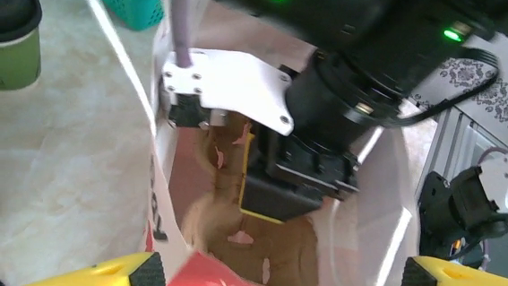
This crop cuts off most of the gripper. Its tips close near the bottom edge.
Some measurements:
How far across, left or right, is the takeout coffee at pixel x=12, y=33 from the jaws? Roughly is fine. Lining my fingers up with the takeout coffee at pixel x=12, y=33 takes a sideways move of 26 centimetres left.
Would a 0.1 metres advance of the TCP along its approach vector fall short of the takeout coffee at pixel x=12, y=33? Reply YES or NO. YES.
